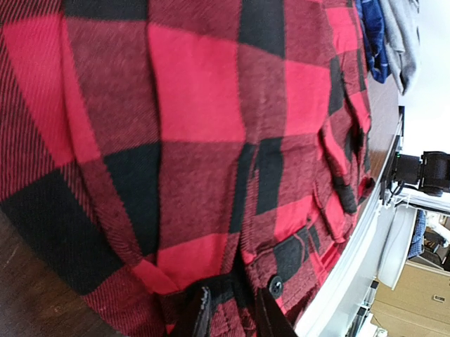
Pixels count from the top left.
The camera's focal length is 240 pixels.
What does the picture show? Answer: A red and black checked shirt lies on a dark wooden surface in front of the gripper, with more folded cloth and some black and white equipment beyond it.
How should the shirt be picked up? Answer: Pinch a fold of the cloth and lift gently.
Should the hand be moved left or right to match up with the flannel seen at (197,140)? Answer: Left.
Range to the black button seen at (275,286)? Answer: 110 mm.
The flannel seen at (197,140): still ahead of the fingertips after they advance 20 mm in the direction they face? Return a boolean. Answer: False
